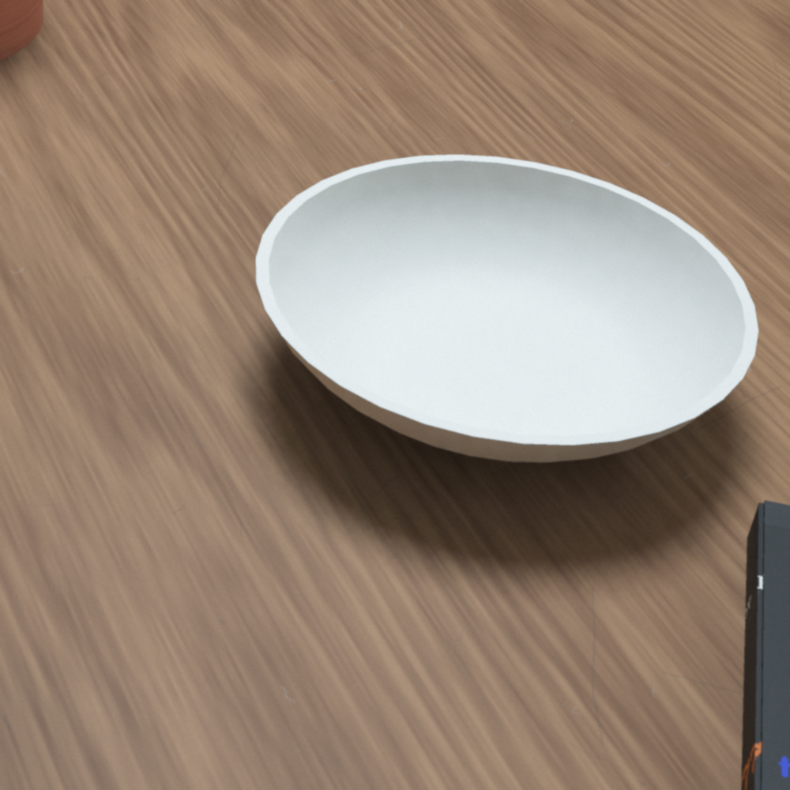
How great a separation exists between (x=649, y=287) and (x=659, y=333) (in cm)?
1.6

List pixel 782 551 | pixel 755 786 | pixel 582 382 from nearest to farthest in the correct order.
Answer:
pixel 755 786
pixel 782 551
pixel 582 382

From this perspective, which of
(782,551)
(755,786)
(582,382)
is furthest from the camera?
(582,382)

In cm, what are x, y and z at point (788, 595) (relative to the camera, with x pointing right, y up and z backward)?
(8.1, -4.1, -32.3)

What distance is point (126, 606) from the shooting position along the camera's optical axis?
0.317 metres

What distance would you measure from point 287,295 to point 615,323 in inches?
3.43

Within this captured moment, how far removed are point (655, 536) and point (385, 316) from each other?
93 millimetres

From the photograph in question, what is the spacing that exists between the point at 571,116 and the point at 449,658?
0.791 ft

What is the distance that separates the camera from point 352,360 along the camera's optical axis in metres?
0.380

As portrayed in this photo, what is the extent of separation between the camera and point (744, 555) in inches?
13.74

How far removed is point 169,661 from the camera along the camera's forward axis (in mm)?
307

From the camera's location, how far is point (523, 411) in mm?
375

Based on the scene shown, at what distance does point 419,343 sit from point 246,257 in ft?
0.193

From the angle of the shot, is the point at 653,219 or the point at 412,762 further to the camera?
the point at 653,219

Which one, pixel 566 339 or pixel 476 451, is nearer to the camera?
pixel 476 451

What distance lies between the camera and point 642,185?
1.558 feet

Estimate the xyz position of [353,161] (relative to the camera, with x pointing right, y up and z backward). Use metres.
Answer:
(-0.012, 0.069, -0.467)

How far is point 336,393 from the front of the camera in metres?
0.347

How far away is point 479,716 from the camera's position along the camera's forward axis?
30.4 cm

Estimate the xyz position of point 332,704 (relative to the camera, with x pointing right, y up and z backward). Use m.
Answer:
(-0.012, -0.059, -0.303)

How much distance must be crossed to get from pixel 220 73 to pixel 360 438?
0.598 feet

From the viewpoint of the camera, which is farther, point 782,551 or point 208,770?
point 782,551

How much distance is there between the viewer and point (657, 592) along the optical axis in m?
0.337
